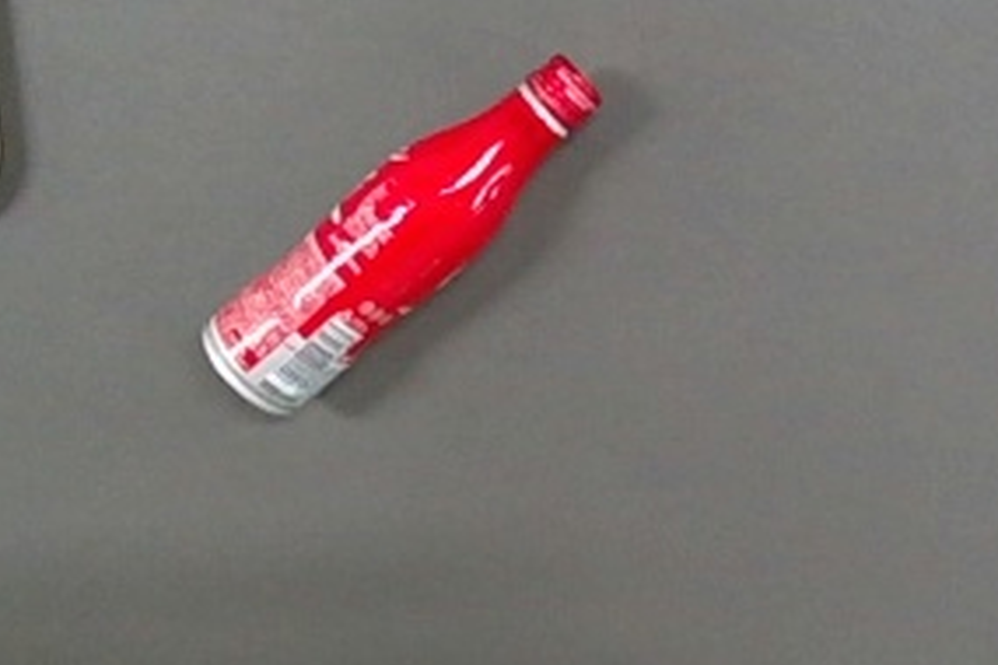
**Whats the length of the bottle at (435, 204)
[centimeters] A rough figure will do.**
19 centimeters

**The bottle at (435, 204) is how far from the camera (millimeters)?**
526 millimeters

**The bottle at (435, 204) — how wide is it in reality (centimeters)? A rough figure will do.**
5 centimeters

